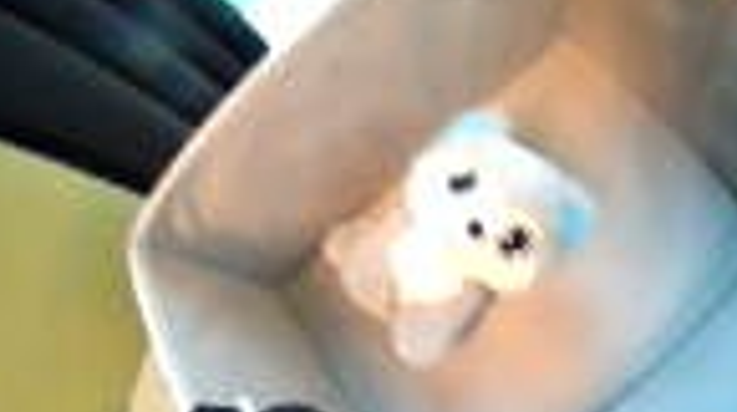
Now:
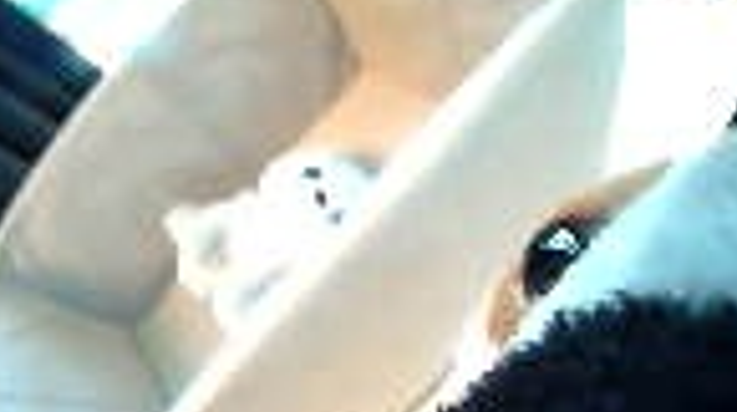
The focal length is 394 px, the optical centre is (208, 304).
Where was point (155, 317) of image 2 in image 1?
[298, 285]
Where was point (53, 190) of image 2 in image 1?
[232, 153]
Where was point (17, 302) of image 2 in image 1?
[169, 283]
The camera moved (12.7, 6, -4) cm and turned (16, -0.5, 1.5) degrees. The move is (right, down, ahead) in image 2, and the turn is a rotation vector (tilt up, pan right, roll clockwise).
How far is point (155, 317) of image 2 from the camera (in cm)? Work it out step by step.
In image 1: (298, 285)
Lens distortion: small
Corrected for the turn = (298, 285) rotated by (-16, 0.5, -1.5) degrees = (305, 394)
Shift in x = 305 - 155 = 150 px
Pixels from centre = 305 - 208 = 97 px
Depth = (focal length * move right - pixels from centre * move ahead) / shift = (394 * 12.7 - 97 * (-4)) / 150 = (5003.8 - (-388)) / 150 = 5391.8 / 150 = 35.9 cm
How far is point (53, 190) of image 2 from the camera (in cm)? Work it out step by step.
In image 1: (232, 153)
Lens distortion: too large to triangulate
Depth ≈ 26.9 cm
